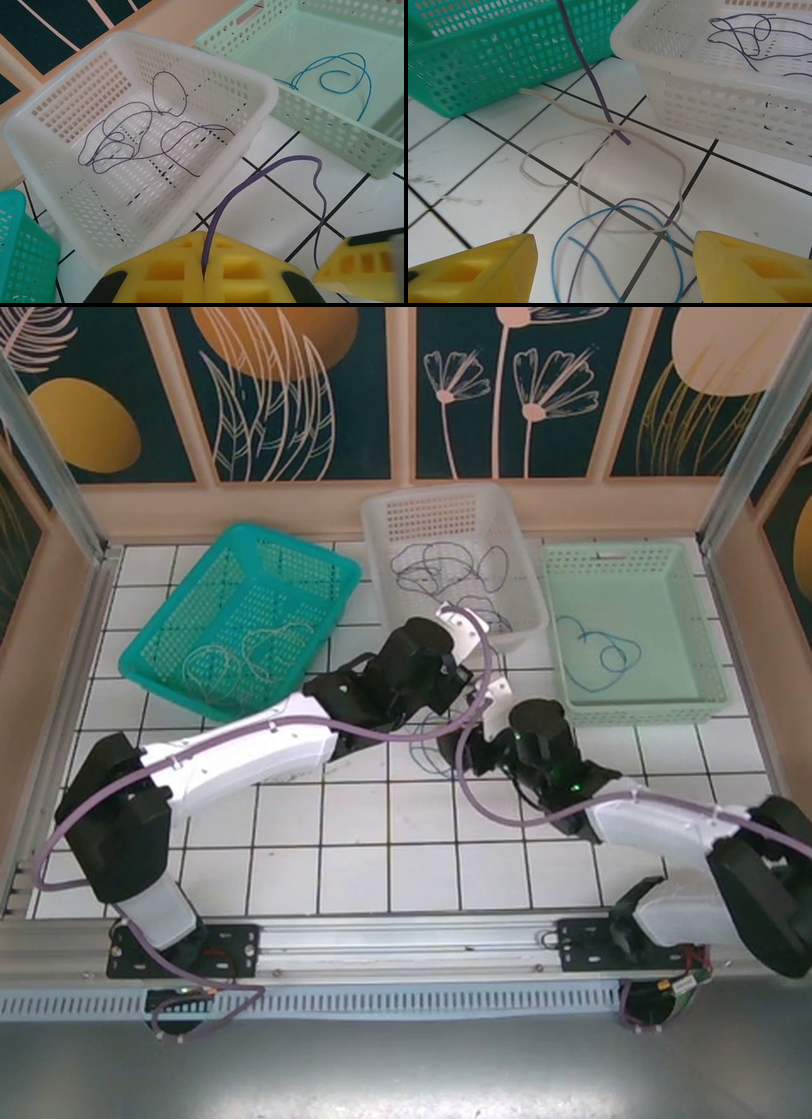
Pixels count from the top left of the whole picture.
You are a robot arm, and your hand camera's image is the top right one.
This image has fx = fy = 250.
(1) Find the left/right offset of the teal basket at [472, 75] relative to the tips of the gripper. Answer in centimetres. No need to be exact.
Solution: left 16 cm
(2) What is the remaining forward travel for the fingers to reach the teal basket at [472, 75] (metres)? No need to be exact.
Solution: 0.22 m
